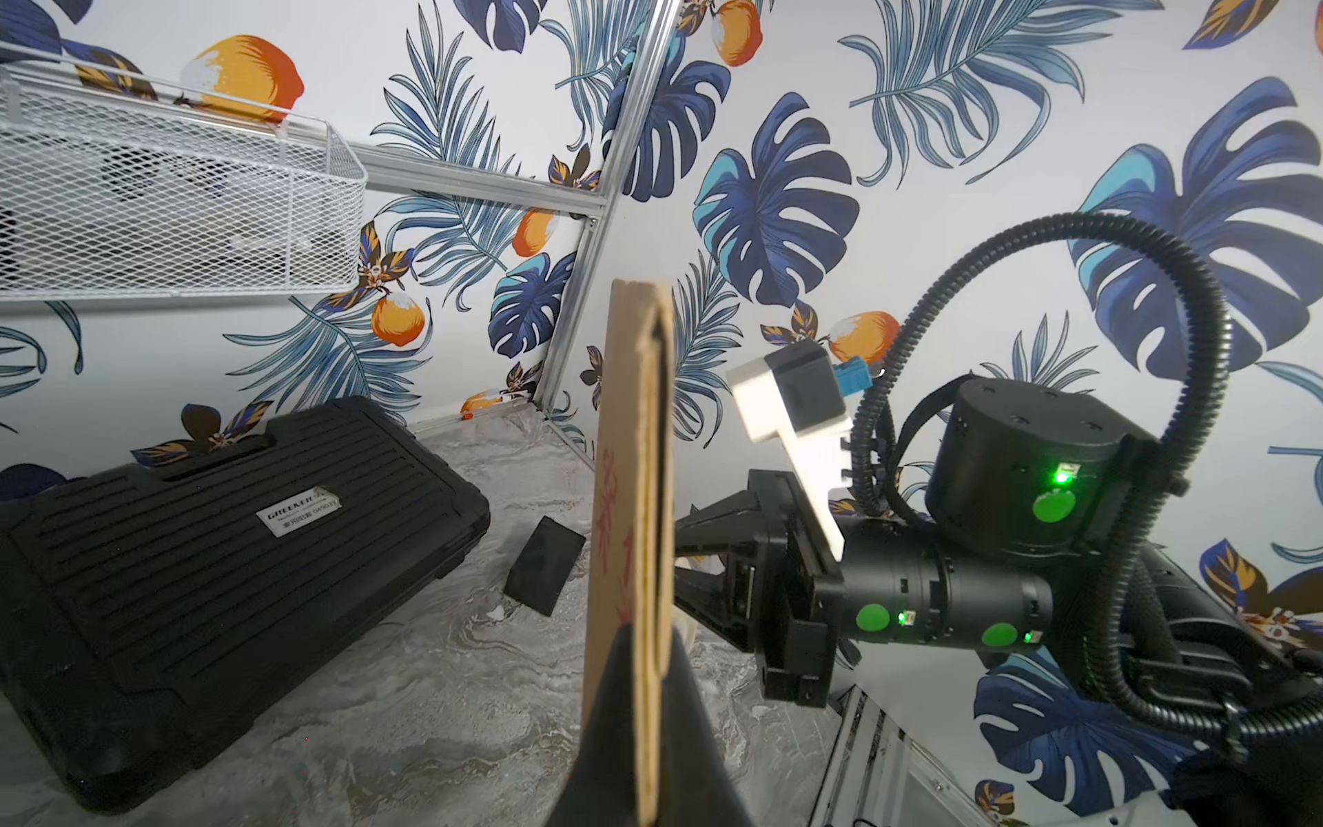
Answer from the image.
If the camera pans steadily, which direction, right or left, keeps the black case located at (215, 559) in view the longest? left
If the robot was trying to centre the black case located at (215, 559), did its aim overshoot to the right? yes
